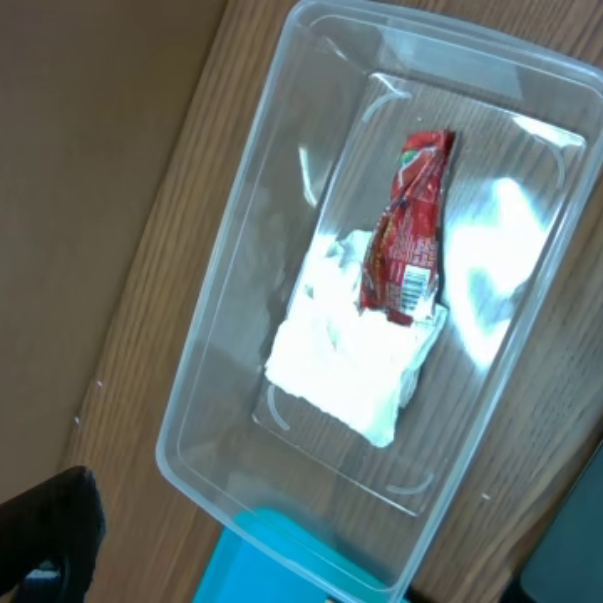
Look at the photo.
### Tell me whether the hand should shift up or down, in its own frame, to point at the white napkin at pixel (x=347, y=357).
It's down.

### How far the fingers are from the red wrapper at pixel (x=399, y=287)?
Distance is 267 millimeters.

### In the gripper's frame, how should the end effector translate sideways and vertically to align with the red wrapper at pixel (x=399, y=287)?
You'd move 25 millimeters right and 70 millimeters down.

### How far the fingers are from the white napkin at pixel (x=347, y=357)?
Distance is 295 millimeters.

